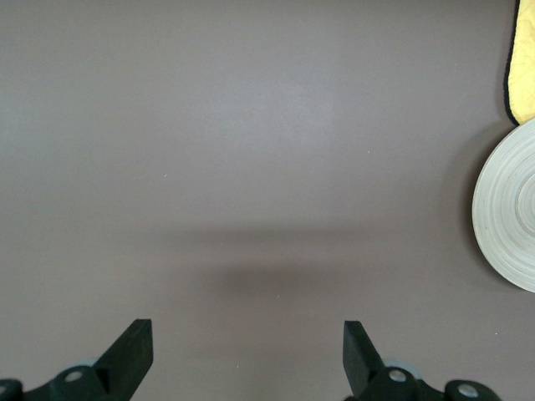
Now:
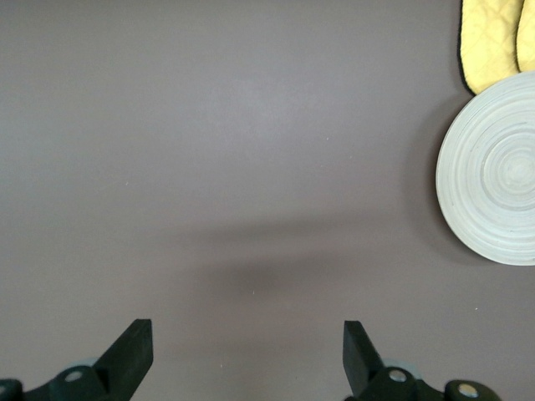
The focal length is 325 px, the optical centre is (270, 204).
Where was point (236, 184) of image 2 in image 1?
[275, 188]
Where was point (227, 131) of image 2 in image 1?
[272, 135]
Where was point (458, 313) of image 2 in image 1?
[480, 337]
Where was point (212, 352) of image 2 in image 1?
[232, 353]
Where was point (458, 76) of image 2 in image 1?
[502, 104]
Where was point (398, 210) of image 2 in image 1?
[431, 228]
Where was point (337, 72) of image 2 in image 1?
[386, 88]
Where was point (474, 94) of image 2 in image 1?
[517, 124]
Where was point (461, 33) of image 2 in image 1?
[510, 63]
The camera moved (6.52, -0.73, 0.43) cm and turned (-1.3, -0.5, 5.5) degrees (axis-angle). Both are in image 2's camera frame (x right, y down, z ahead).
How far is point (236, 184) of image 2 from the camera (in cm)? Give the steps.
In image 1: (275, 188)
Lens distortion: small
With the camera's turn undone = (275, 188) rotated by (1.3, 0.5, -5.5) degrees = (276, 180)
Parallax in x = 276 - 236 = 40 px
Pixels from centre = 276 - 270 = 6 px
Depth = (focal length * move right - pixels from centre * move ahead) / parallax = (325 * 6.52 - 6 * 0.43) / 40 = (2119 - 2.58) / 40 = 2116.42 / 40 = 52.9 cm
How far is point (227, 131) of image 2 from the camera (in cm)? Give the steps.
In image 1: (272, 135)
Lens distortion: small
With the camera's turn undone = (272, 135) rotated by (1.3, 0.5, -5.5) degrees = (268, 127)
Parallax in x = 268 - 227 = 41 px
Pixels from centre = 268 - 270 = -2 px
Depth = (focal length * move right - pixels from centre * move ahead) / parallax = (325 * 6.52 - (-2) * 0.43) / 41 = (2119 - (-0.86)) / 41 = 2119.86 / 41 = 51.7 cm
